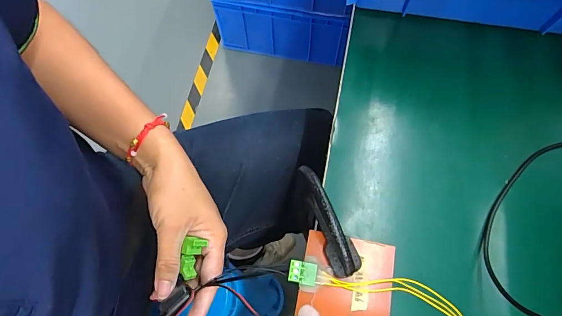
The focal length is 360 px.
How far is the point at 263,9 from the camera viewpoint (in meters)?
1.090

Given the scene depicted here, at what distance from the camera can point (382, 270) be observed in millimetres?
295

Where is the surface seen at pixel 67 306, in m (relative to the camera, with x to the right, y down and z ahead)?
(-0.132, 0.092, 0.221)

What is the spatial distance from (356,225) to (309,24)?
0.922 metres

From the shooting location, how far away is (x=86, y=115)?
1.118ft

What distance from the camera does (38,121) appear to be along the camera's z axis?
0.663 feet

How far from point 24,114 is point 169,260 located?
169 mm

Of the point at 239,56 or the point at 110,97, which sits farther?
the point at 239,56

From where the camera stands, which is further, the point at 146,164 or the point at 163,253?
the point at 146,164

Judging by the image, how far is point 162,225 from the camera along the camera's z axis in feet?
1.025

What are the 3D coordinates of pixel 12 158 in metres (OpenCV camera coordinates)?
(-0.138, 0.000, 0.183)

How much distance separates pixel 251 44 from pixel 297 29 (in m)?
0.191

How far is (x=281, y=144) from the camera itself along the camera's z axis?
0.499 metres

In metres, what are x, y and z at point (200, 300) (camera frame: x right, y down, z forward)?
(-0.073, 0.129, 0.322)

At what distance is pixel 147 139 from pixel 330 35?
921 millimetres

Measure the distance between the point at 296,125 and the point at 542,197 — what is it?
0.304m

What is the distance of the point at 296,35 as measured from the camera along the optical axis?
1165 millimetres

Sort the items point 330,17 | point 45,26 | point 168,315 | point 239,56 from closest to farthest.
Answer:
point 168,315 < point 45,26 < point 330,17 < point 239,56

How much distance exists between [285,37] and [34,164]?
1077 millimetres

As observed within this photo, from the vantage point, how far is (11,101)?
0.187 metres

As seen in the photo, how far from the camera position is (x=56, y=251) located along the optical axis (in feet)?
0.665

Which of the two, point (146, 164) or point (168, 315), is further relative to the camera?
point (146, 164)

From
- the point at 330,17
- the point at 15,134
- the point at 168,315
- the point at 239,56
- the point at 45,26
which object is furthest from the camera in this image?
the point at 239,56
